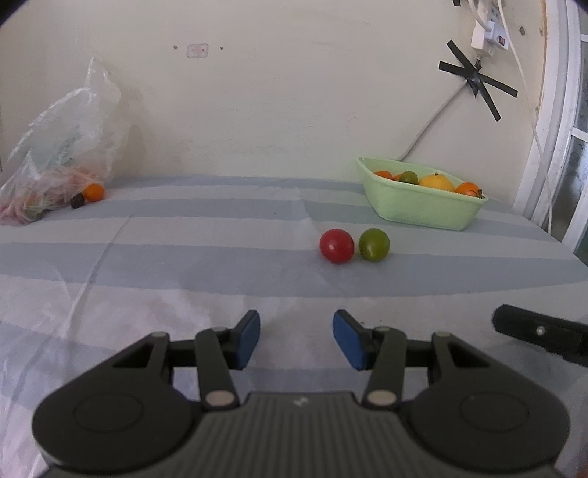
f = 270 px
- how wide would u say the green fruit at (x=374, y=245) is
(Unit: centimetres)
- Around 2.9 centimetres.
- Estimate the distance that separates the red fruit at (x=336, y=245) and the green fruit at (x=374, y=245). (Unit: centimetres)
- Around 3.5 centimetres.
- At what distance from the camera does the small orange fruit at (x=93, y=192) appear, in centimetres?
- Around 30.9 centimetres.
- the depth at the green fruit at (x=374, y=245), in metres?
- Around 0.232 metres.
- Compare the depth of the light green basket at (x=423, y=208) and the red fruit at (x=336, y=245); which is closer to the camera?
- The red fruit.
